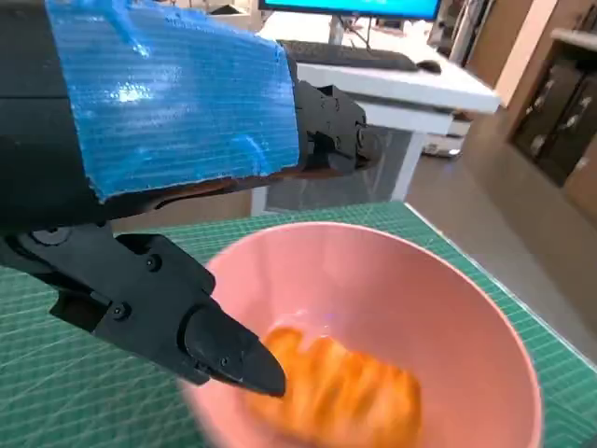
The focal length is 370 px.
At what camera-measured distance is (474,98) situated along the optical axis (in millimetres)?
924

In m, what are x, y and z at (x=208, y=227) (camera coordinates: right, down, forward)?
(-0.103, 0.001, 0.427)

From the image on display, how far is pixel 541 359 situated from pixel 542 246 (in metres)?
1.768

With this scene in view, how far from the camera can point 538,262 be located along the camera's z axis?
1.675m

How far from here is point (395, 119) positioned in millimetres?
1005

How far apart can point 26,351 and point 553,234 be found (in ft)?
7.382

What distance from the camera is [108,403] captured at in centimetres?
24.5

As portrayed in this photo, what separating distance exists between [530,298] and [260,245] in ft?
5.132

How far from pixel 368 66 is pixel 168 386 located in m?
0.979

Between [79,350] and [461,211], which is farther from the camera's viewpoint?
[461,211]

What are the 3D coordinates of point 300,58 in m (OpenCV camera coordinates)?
(0.010, -0.454, 0.984)

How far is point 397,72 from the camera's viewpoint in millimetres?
1012

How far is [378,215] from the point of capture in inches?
19.70

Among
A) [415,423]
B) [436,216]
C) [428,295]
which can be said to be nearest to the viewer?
[415,423]

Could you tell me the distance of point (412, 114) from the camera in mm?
989

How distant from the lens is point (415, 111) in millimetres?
984

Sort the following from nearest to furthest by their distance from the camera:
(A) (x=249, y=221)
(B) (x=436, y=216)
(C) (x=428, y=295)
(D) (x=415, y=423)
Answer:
1. (D) (x=415, y=423)
2. (C) (x=428, y=295)
3. (A) (x=249, y=221)
4. (B) (x=436, y=216)

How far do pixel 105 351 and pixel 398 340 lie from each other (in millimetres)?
223

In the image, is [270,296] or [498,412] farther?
[270,296]

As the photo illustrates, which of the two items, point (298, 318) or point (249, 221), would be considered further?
point (249, 221)

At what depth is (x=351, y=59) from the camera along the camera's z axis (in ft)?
3.279

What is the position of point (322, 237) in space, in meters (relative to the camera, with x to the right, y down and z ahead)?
(0.020, 0.009, 0.286)

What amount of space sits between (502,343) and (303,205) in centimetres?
118.4
